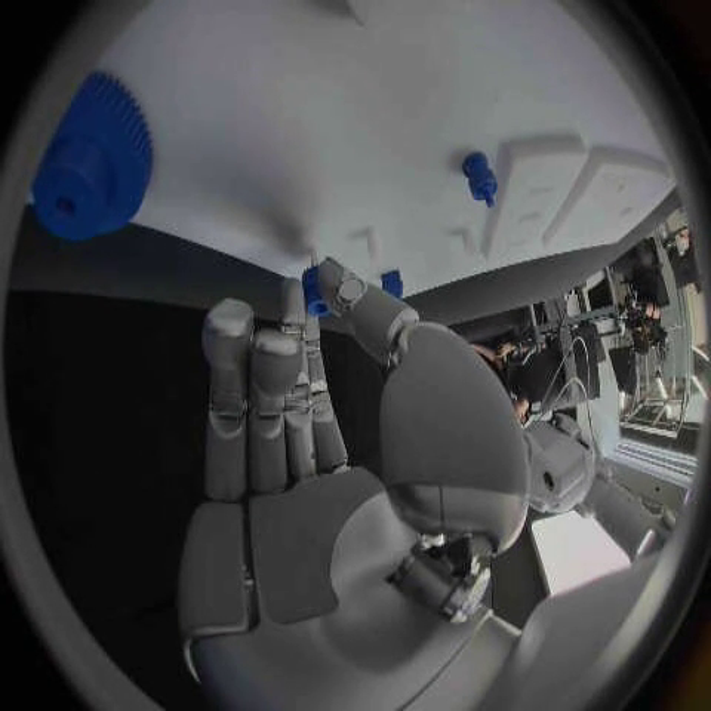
The surface at (357, 147) is at a depth of 65 millimeters.
The distance between the camera and the blue peg at (479, 177) comes out to 66 millimeters.
Depth-wise, of the surface at (488, 191) and the surface at (254, 274), the nearer is the surface at (488, 191).
